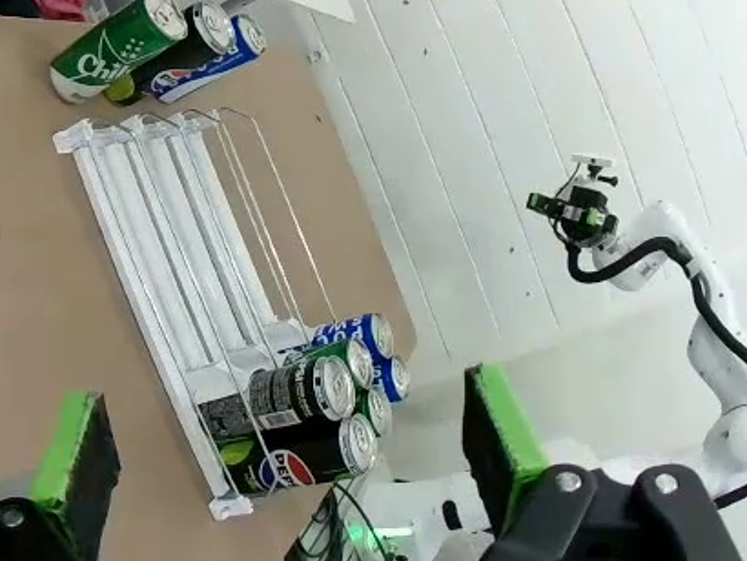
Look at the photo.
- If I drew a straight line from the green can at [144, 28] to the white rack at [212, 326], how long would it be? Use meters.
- 0.301 meters
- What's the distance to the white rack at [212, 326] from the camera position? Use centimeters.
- 64.9 centimeters
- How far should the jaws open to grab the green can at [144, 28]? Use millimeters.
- 48 millimeters
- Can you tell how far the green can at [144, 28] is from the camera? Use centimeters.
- 52.2 centimeters
